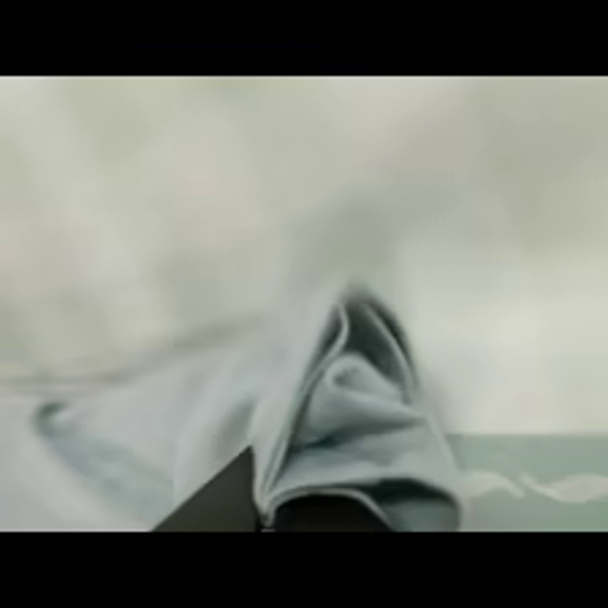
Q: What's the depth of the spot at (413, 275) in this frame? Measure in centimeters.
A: Approx. 22.3 cm.
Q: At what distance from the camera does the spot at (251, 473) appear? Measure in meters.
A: Approx. 0.165 m.
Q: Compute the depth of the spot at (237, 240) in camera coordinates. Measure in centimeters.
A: Approx. 26.2 cm.
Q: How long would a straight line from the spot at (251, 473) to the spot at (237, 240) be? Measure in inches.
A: Approx. 4.9 in.
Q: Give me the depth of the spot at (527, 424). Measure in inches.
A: Approx. 8.7 in.
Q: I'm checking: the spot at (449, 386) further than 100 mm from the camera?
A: Yes.
